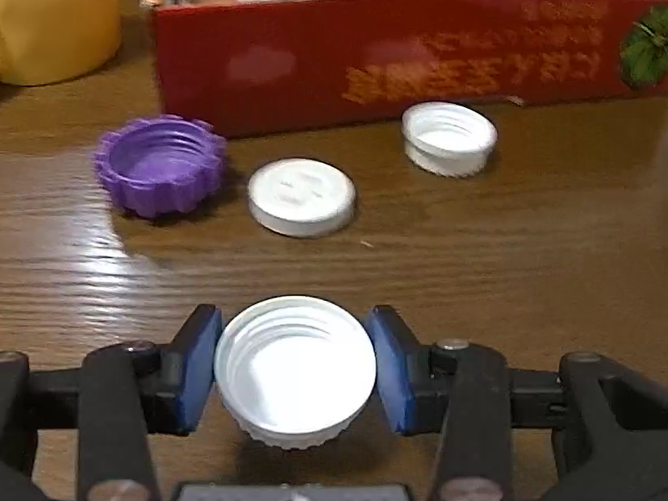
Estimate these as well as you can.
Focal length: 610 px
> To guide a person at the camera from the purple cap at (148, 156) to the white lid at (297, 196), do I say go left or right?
right
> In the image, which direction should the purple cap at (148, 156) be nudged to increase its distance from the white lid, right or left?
left
